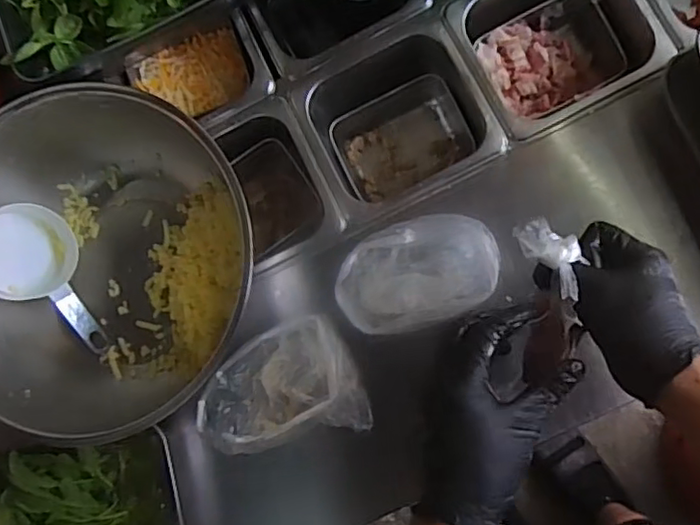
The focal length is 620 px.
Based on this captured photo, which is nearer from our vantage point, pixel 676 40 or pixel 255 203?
pixel 676 40

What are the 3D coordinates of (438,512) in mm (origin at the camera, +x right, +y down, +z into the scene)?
(61, 172, 423)

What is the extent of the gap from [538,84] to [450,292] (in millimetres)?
258

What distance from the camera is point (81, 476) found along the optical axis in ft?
2.024

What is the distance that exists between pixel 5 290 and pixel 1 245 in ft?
0.147

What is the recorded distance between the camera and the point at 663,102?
0.550m

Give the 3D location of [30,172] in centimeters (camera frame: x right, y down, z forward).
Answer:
(-32.0, -9.0, 62.0)

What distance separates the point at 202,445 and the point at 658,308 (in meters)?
0.463

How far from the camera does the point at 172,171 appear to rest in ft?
2.090

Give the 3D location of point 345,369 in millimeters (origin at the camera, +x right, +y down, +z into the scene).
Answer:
(-4, 101, 585)

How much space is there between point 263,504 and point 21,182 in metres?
0.969

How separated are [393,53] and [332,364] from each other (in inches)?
12.56

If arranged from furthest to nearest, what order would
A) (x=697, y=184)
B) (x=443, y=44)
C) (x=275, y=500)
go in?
(x=275, y=500) > (x=443, y=44) > (x=697, y=184)

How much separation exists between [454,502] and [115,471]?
372 millimetres

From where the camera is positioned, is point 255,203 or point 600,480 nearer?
point 255,203

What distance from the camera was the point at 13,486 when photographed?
1.941ft

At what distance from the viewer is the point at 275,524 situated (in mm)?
1362

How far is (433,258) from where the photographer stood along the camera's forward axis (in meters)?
0.595

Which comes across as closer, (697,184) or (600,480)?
(697,184)

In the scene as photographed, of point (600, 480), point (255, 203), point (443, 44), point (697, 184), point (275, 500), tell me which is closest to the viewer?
point (697, 184)

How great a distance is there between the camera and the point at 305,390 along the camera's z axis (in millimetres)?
599

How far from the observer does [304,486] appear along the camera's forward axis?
1.379 meters

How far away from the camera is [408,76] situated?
0.645 m
